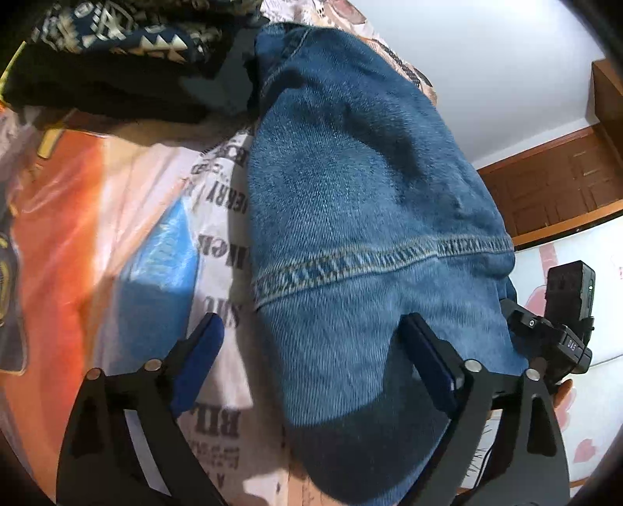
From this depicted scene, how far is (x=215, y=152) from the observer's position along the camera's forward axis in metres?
0.149

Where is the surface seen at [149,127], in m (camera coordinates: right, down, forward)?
(-0.134, -0.102, 0.143)

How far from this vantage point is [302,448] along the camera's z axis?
8.3cm

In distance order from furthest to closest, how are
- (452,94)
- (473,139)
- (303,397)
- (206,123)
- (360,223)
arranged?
(473,139) → (452,94) → (206,123) → (360,223) → (303,397)

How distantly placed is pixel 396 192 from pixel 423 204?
18mm

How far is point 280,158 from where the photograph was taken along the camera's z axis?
0.377 ft

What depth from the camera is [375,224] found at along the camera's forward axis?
11.1 centimetres

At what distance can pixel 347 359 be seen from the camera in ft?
0.289

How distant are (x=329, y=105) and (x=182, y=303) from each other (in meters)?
0.130

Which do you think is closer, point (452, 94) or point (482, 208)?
point (482, 208)

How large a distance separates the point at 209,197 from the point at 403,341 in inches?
5.15

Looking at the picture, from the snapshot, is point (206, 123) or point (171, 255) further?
point (206, 123)

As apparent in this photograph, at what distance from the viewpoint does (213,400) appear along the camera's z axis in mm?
98

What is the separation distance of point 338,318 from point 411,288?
0.143 ft

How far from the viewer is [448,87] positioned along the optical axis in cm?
110.5

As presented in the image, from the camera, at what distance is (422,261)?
0.117m

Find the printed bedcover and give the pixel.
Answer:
(97, 217)

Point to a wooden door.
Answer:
(552, 187)

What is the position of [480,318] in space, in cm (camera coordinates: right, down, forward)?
(10.6, 4.2, 11.9)
